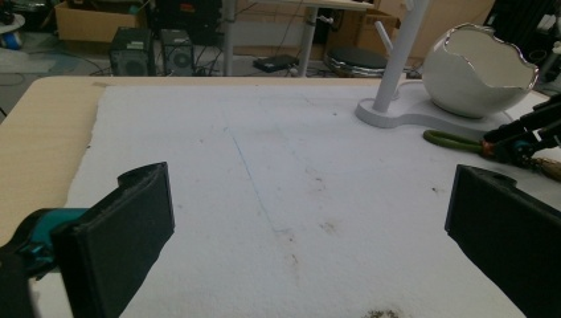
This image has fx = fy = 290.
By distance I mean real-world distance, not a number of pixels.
Input: What distance is there between the spot at pixel <364, 98> and the spot at pixel <463, 96>?
Output: Close to 12.5 cm.
Input: The spot at pixel <261, 147> and the spot at pixel <315, 37>: how much farther off is the second one?
Output: The gap is 228.8 cm.
Input: Which is the more distant of the spot at pixel <289, 69> and the spot at pixel <463, 96>?
Output: The spot at pixel <289, 69> is more distant.
Input: Seen from the camera, which is farther off, the spot at pixel <364, 98> or the spot at pixel <500, 168>?
Output: The spot at pixel <364, 98> is deeper.
Input: At what distance from the camera does the spot at pixel <381, 190> appear?
Output: I'd estimate 26.6 cm.
Input: Calculate the distance from the spot at pixel <381, 190> to the spot at pixel <261, 147>.
Output: Looks like 12.3 cm.
Input: Judging from the image, how far is the spot at pixel <289, 69> from the spot at pixel <315, 37>?
Output: I'd say 48.9 cm.
